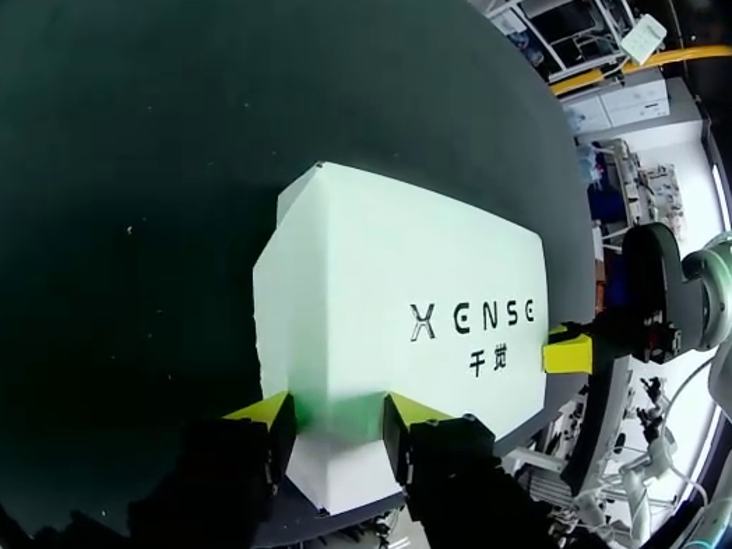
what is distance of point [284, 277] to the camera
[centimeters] 10.8 centimeters, roughly.
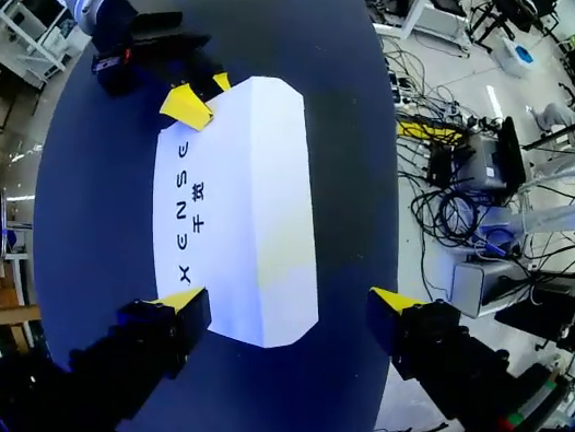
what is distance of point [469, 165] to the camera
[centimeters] 75.0 centimeters, roughly.
